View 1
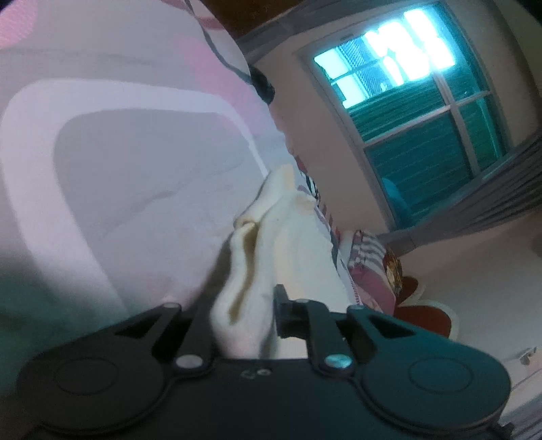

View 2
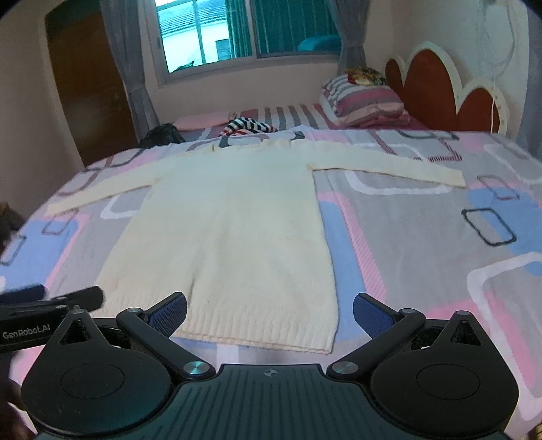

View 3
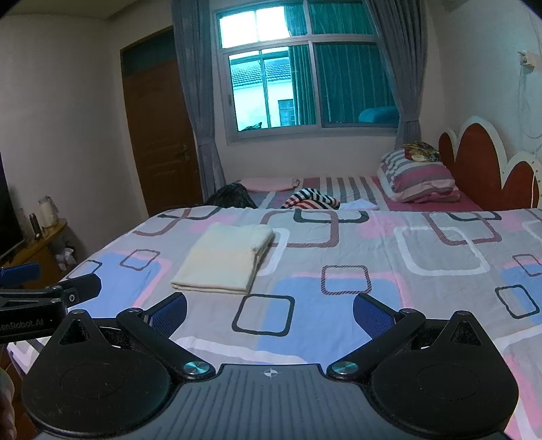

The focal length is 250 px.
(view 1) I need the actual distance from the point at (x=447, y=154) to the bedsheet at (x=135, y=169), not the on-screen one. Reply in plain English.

The point at (x=447, y=154) and the bedsheet at (x=135, y=169) sit about 218.6 centimetres from each other.

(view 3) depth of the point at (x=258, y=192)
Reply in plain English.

The point at (x=258, y=192) is at a depth of 204.9 centimetres.

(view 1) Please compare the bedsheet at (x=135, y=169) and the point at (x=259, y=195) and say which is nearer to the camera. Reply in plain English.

Out of the bedsheet at (x=135, y=169) and the point at (x=259, y=195), closest to the camera is the bedsheet at (x=135, y=169).

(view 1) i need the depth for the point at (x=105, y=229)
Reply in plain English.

The distance between the camera and the point at (x=105, y=229) comes out to 7.9 centimetres.

